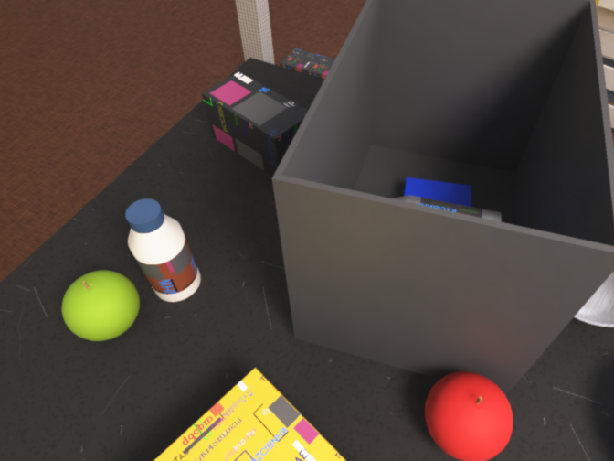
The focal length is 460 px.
camera range to the box at column 252, row 120 - 21.8 inches
the bottle at column 162, row 251/point column 494, row 205 farther from lens - Point column 494, row 205
farther target (point column 591, row 192, point column 48, row 167) - Point column 48, row 167
point column 224, row 442 z distance from camera - 13.3 inches
